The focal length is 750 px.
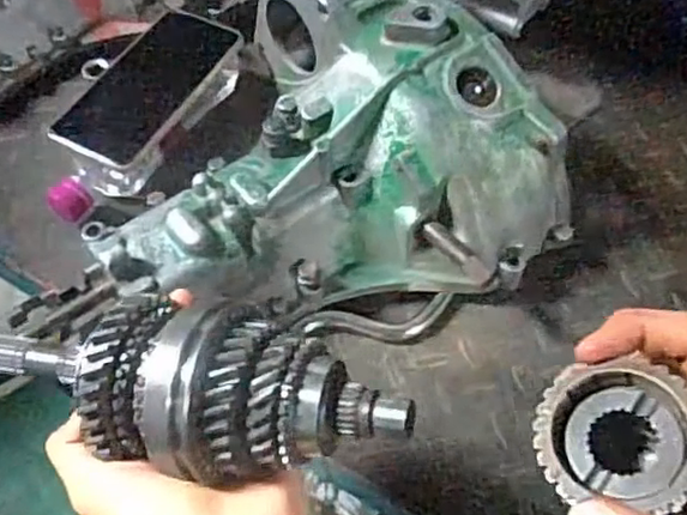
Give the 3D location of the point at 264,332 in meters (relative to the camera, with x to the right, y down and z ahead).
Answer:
(-0.035, 0.032, 0.334)

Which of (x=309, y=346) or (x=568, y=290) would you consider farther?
(x=568, y=290)

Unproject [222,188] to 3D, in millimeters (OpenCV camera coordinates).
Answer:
(-81, -47, 496)

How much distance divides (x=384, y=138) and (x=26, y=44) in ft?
1.178

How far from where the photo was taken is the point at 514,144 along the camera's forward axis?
1.682 ft

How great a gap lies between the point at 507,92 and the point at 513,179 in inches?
2.32

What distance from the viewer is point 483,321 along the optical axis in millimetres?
547

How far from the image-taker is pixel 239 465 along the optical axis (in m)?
0.326

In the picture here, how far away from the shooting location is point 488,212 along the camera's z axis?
50.8 centimetres

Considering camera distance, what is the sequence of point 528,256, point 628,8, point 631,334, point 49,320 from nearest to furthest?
point 631,334 < point 49,320 < point 528,256 < point 628,8

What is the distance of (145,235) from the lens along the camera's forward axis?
486 mm

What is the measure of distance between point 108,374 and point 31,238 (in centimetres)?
30.1

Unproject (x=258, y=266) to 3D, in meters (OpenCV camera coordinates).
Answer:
(-0.057, 0.005, 0.502)

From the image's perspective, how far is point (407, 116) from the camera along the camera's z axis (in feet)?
1.614

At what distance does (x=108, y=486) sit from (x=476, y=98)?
330 millimetres

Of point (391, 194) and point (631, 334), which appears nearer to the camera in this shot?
point (631, 334)

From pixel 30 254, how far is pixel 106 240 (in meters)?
0.140

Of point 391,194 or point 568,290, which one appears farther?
point 568,290

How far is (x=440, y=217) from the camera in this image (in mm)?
524

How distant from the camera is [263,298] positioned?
1.680 feet

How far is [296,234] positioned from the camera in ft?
1.674

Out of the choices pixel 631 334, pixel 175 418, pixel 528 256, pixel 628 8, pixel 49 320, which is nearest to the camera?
pixel 631 334

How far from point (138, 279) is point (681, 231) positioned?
0.422 meters
